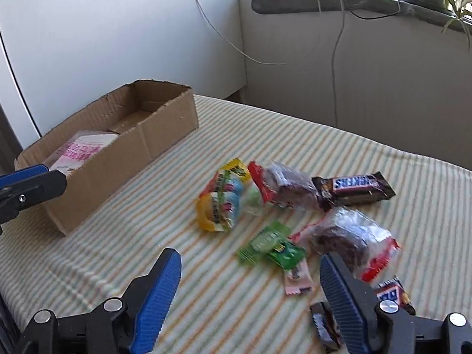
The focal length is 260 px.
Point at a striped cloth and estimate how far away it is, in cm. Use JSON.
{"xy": [238, 348], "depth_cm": 15.6}
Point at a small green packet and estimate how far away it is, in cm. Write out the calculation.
Location: (272, 234)
Edges: (242, 261), (284, 225)
Size in the image = sqrt((284 - 242)**2 + (261 - 225)**2) = 55 px
Physical size ~ 4.8 cm
Depth = focal length * physical size / size in the image = 260 * 4.8 / 55 = 22.7 cm
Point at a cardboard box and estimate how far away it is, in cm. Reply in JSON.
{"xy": [152, 116], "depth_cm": 28.4}
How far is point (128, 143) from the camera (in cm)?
26.8
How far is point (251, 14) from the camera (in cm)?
61.3
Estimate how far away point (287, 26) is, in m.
0.58
